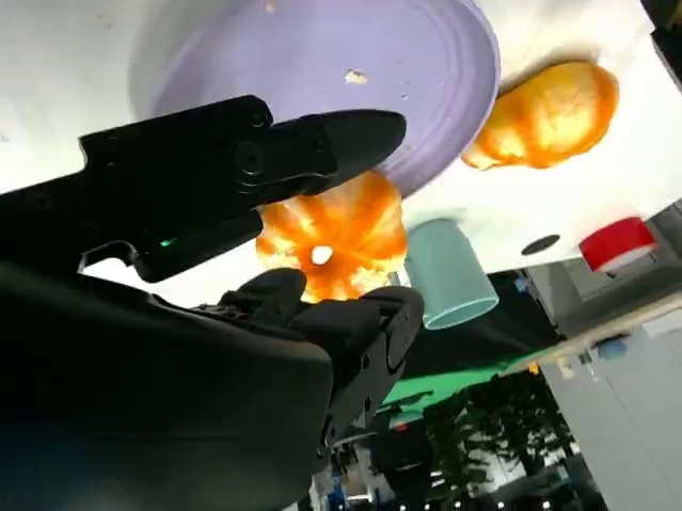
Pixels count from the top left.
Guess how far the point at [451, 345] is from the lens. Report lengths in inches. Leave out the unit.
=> 37
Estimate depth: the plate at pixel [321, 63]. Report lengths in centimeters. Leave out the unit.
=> 22
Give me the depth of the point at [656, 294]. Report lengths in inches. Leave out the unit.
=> 62
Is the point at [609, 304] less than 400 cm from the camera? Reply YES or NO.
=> YES
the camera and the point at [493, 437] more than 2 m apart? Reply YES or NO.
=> YES
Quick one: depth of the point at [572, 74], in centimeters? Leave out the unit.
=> 26
